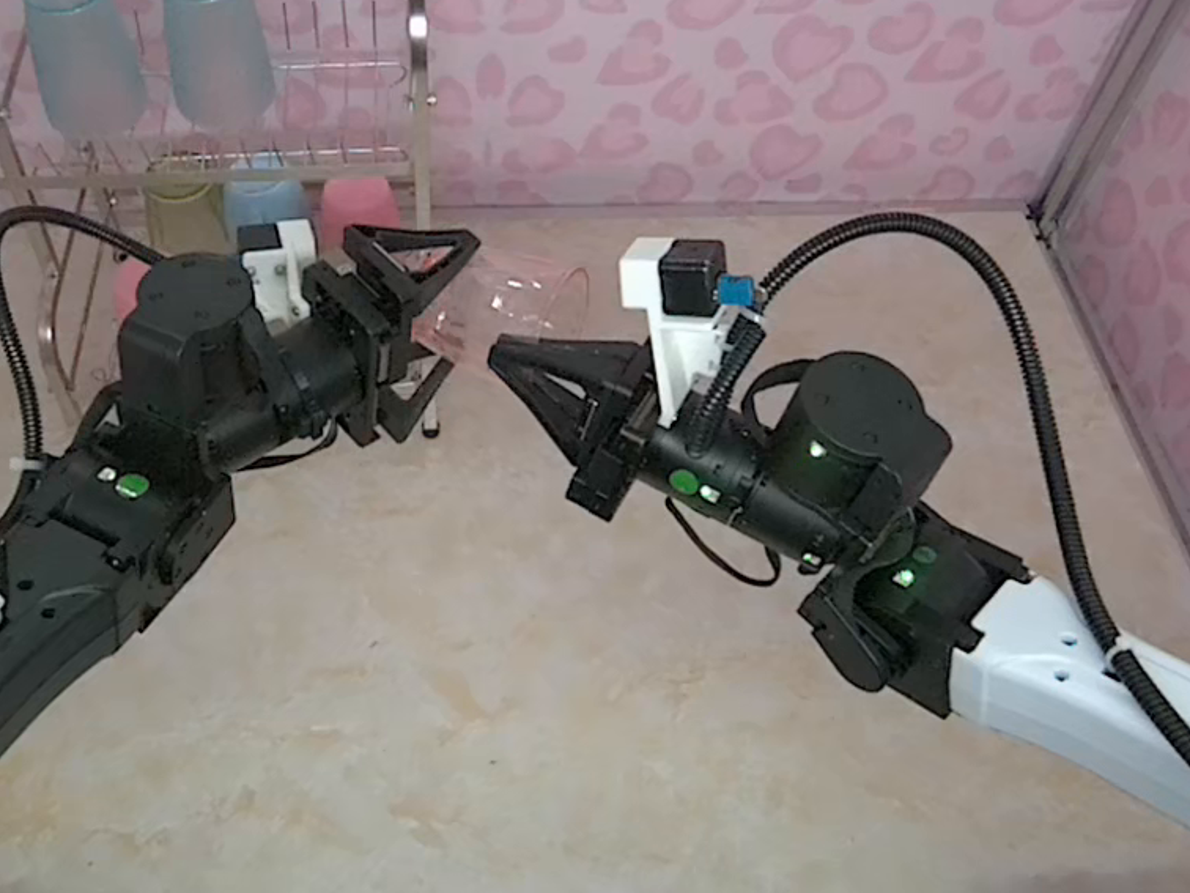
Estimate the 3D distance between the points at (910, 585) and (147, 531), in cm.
36.4
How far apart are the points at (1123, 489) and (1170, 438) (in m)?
0.104
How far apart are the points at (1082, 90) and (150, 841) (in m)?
1.079
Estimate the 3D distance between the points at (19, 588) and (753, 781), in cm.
58.4
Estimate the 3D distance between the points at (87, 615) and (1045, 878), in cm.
71.4
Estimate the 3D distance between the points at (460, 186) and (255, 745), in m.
0.607
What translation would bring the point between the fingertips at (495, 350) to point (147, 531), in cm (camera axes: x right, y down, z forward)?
-16.8, 8.1, -11.4
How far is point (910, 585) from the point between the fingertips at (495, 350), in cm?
24.3
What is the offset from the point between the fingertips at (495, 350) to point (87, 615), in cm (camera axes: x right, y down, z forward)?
-18.8, 11.3, -14.1
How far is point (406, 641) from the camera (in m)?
0.934
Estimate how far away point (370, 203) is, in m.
1.027
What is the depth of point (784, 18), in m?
1.090
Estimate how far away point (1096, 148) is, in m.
1.185
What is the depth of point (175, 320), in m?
0.557
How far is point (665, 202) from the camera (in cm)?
125.8
